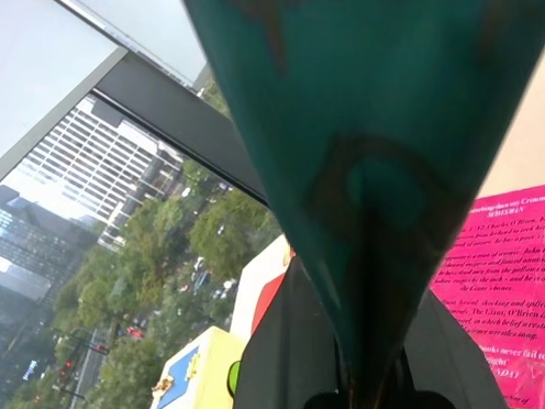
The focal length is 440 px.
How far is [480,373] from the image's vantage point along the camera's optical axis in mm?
63

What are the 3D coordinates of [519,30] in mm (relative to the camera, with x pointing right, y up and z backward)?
(30, 21, -51)

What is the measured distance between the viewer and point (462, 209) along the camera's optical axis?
60 millimetres

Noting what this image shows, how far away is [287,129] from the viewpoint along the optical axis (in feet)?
0.189

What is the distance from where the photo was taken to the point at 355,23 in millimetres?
52

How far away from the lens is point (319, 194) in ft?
0.198

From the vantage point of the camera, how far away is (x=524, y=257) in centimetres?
30.4

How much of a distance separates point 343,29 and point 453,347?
2.00 inches

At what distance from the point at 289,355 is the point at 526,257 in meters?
0.302

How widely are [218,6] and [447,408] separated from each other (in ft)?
0.203

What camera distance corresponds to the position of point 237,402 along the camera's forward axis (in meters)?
0.061

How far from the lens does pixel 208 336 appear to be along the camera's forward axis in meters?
0.534

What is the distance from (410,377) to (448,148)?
1.33 inches

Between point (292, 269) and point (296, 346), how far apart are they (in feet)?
0.063

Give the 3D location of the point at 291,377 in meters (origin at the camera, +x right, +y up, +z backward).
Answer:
(0.003, -0.025, -0.061)

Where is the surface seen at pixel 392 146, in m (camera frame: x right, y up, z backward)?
(0.016, 0.008, -0.058)

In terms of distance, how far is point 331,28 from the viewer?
0.053m
